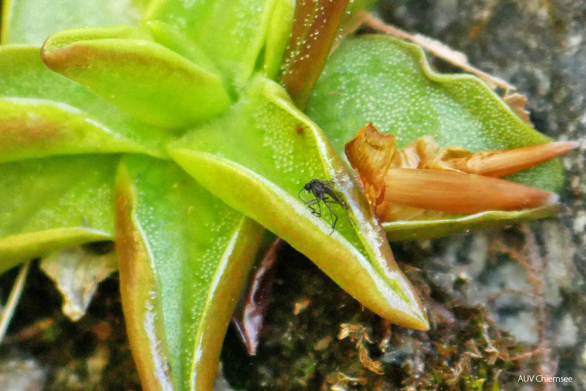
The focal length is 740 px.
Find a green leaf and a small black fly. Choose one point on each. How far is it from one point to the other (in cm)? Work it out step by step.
Green leaf: at (273, 187), depth ≈ 4.4 cm
Small black fly: at (324, 198), depth ≈ 4.4 cm
Gap across the image ≈ 0.3 cm
Depth gap = 4.4 − 4.4 = 0.0 cm
Total distance = √(gap across the image² + depth gap²) = √(0.3² + 0.0²) = 0.3 cm
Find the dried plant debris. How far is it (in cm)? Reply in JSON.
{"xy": [445, 176], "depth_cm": 4.9}
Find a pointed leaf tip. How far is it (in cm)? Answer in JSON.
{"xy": [139, 78], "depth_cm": 4.6}
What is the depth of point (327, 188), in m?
0.04
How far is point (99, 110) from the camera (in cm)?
5.1
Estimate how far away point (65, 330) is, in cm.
5.4
